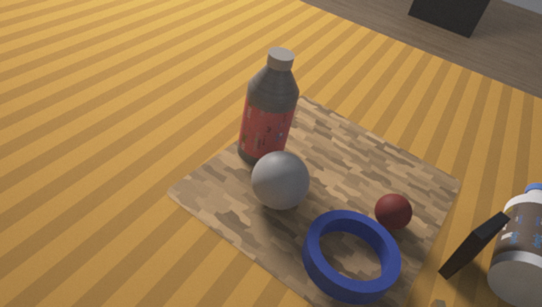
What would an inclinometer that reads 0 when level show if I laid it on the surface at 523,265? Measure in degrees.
Around 90°

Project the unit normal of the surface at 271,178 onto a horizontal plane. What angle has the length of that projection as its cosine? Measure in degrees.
Around 41°

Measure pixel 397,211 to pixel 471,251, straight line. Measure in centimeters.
Around 8 cm

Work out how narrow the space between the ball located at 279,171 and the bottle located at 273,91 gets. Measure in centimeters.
Around 2 cm

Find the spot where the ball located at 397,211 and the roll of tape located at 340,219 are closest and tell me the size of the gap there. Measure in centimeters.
Around 1 cm

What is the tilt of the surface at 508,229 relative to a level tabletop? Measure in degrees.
Around 67°

